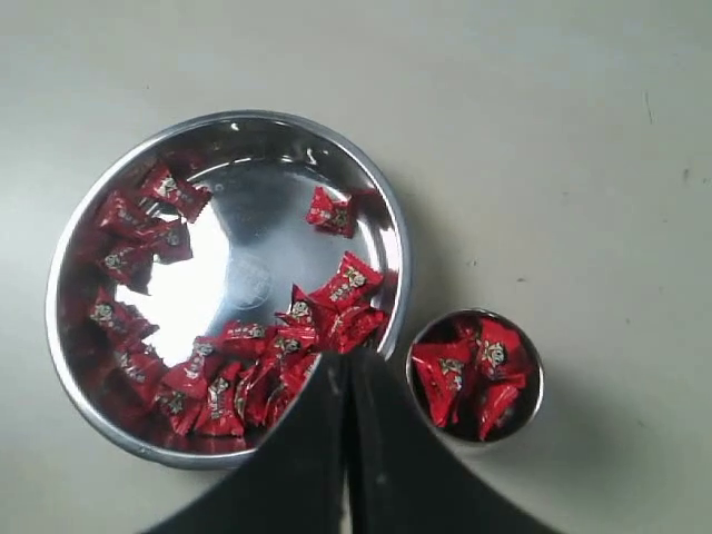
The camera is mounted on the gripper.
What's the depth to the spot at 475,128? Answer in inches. 16 in
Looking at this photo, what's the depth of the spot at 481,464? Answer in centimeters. 32 cm
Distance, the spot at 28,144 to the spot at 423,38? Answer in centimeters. 33 cm
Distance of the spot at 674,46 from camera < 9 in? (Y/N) N
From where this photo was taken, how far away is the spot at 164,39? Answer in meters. 0.47 m
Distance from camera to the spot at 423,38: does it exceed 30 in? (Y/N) N
